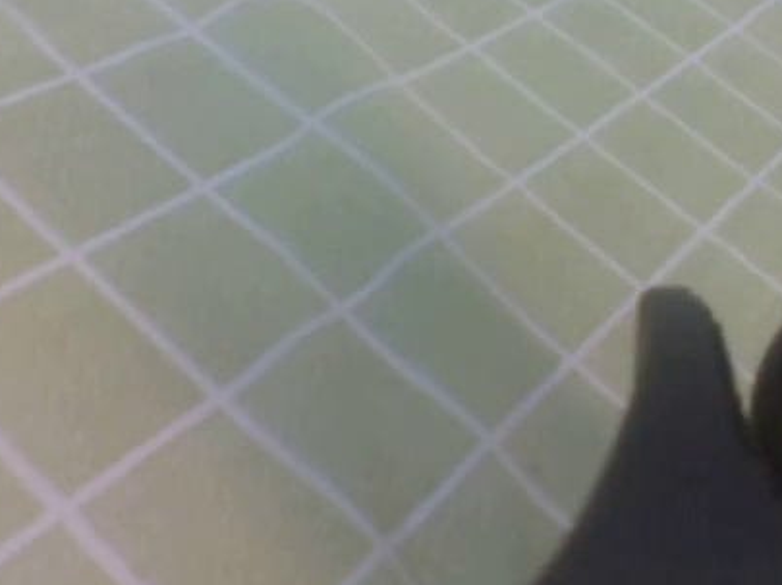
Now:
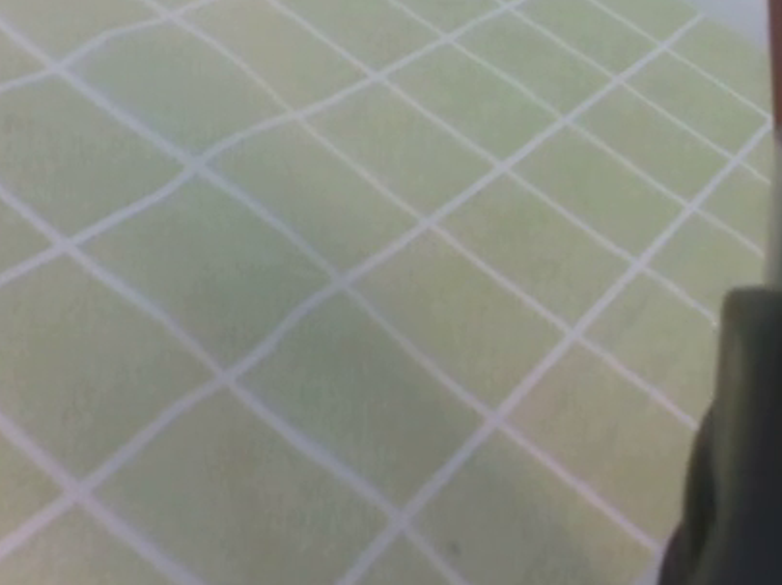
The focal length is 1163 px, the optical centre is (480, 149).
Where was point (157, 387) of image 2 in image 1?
[283, 313]
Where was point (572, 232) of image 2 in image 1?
[645, 198]
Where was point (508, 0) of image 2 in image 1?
out of view
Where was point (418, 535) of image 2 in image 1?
[504, 453]
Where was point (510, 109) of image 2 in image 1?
[591, 82]
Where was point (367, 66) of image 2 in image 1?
[462, 38]
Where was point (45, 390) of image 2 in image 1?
[190, 311]
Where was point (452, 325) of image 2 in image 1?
[536, 275]
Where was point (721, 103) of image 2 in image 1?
out of view
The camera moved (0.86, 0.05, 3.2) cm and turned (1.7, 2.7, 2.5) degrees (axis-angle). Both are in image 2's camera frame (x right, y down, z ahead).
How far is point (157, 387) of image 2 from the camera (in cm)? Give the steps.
Match in image 1: (283, 313)
Lens distortion: small
Without the rotation = (283, 313) rotated by (-1.7, -2.7, -2.5) degrees = (233, 360)
Disparity in x = 233 - 157 = 76 px
Pixels from centre = 233 - 480 = -247 px
Depth = (focal length * move right - pixels from centre * move ahead) / disparity = (1163 * 0.86 - (-247) * 3.2) / 76 = (1000.18 - (-790.4)) / 76 = 1790.58 / 76 = 23.6 cm
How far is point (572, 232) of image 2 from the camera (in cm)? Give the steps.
Match in image 1: (645, 198)
Lens distortion: small
Without the rotation = (645, 198) rotated by (-1.7, -2.7, -2.5) degrees = (592, 226)
Disparity in x = 592 - 572 = 20 px
Pixels from centre = 592 - 480 = 112 px
Depth = (focal length * move right - pixels from centre * move ahead) / disparity = (1163 * 0.86 - 112 * 3.2) / 20 = (1000.18 - 358.4) / 20 = 641.78 / 20 = 32.1 cm
